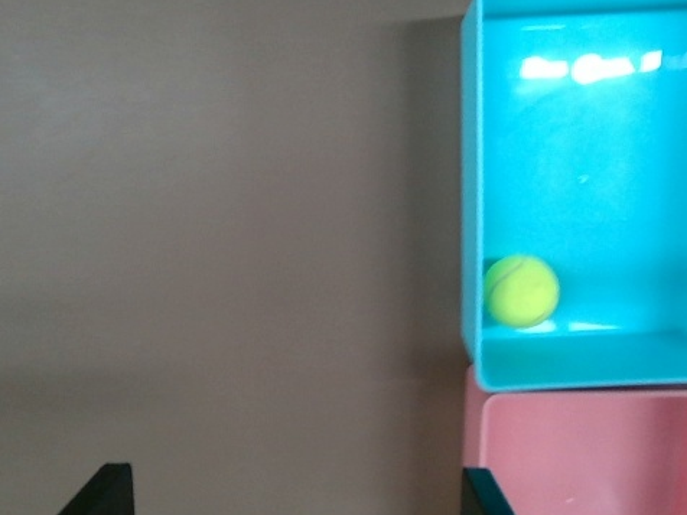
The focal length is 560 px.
Compute the norm of the vector from the ball located at (520, 292) to the spot at (631, 104). Measure in millimetres. No need to be exact.
Answer: 204 mm
Say the depth of the ball located at (520, 292). Measure in millimetres. No need to be exact.
Answer: 476 mm
What's the distance between the spot at (189, 359) and the spot at (622, 359)? Measure in millimetres. No need to be exact.
Answer: 400 mm
Let me know the depth of the spot at (235, 260). Measure in millimetres. No need to be exact.
Answer: 530 mm
What distance is the spot at (189, 359) from the camera at? Measure in millimetres. No need to be exact.
Answer: 546 mm
